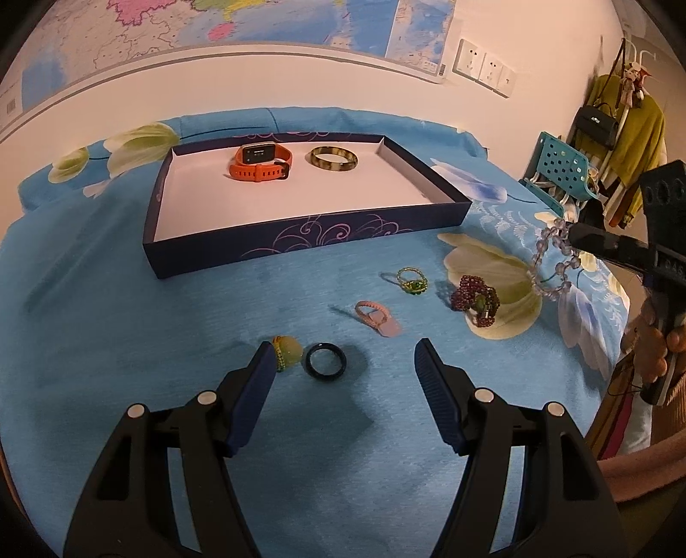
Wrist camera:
Checking the blue bedspread located at column 129, row 322 against the spot at pixel column 354, row 225, the one with less depth is the blue bedspread located at column 129, row 322.
The distance from the camera to the spot at pixel column 296, row 389 comes out to 12.7 centimetres.
The vector from the blue bedspread located at column 129, row 322 to the box located at column 300, row 241 has a length of 13.5 centimetres.
Along the camera's viewing axis, the spot at pixel column 220, row 400 is 7.2 centimetres out.
The distance from the camera to the box located at column 300, row 241 is 19.0 centimetres.
